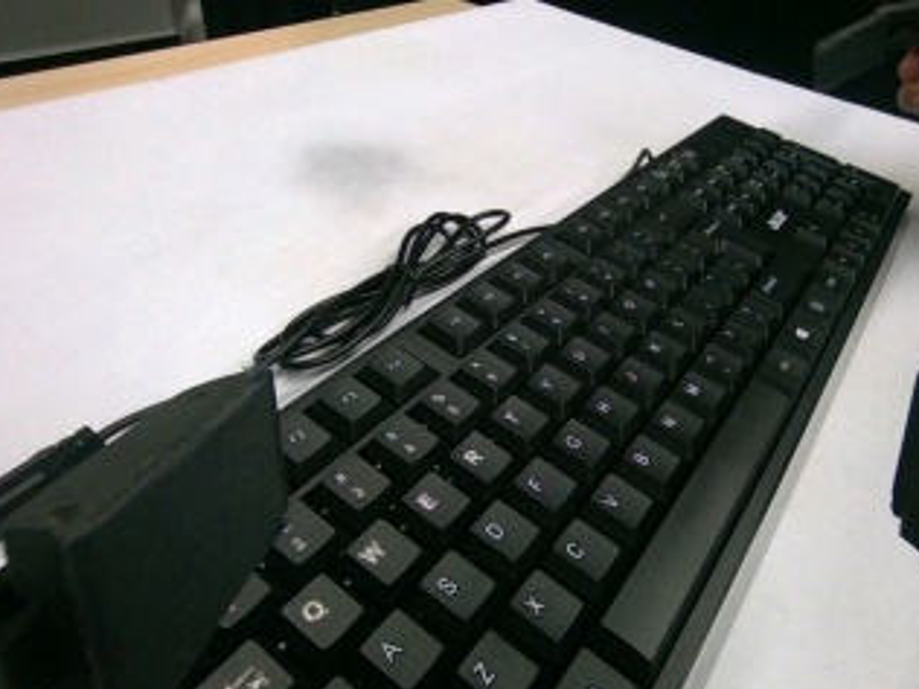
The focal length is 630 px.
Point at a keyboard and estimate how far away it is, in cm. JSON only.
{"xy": [539, 454], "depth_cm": 18.7}
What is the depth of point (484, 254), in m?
0.283
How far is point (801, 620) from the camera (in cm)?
17.7
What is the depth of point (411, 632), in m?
0.140
